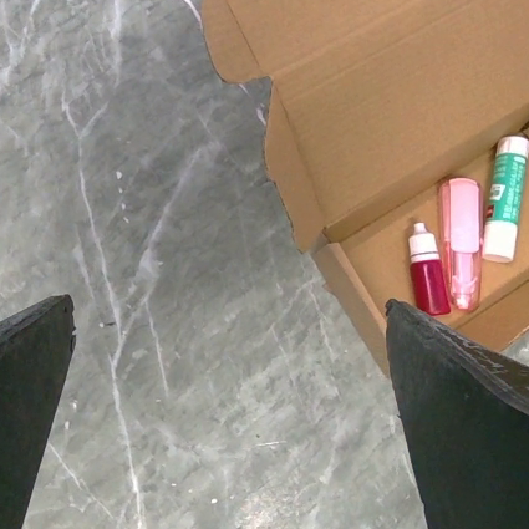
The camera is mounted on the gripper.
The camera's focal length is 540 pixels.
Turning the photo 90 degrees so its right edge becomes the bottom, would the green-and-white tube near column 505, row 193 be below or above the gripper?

below

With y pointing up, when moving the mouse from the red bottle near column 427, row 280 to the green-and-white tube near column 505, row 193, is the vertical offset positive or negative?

positive

